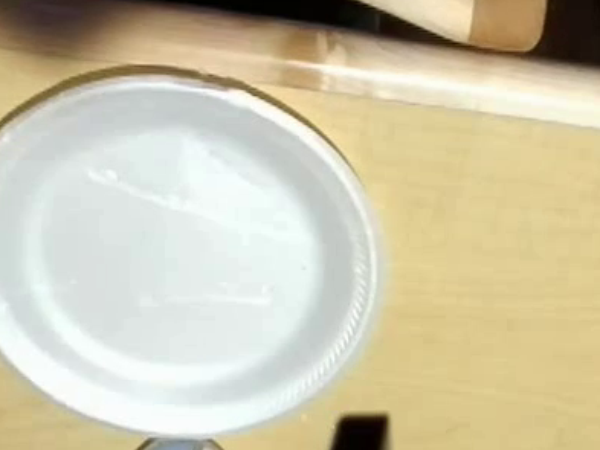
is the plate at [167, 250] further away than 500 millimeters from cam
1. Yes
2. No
1.
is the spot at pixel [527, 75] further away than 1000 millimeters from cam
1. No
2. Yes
1.
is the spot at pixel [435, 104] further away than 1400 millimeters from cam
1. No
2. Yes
1.
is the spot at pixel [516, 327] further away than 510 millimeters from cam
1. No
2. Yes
2.
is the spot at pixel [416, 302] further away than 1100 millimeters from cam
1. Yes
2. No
2.
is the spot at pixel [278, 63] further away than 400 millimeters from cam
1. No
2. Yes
2.
